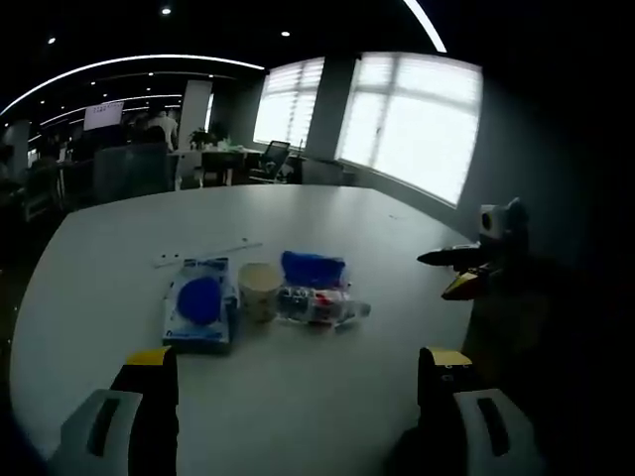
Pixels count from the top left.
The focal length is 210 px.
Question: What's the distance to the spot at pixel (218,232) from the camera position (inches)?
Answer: 23.2 in.

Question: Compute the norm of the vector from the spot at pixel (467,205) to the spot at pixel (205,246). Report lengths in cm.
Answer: 203.6 cm.

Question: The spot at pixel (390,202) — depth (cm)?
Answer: 127.1 cm.

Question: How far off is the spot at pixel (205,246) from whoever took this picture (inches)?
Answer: 20.4 in.

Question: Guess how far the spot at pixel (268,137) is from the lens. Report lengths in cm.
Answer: 374.3 cm.

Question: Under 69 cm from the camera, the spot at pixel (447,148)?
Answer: No.

